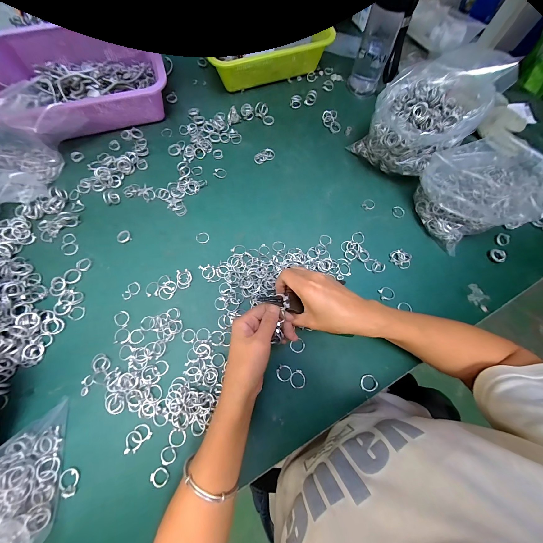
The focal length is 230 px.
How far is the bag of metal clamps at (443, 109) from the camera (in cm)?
39.6
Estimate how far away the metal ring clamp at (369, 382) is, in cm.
32.9
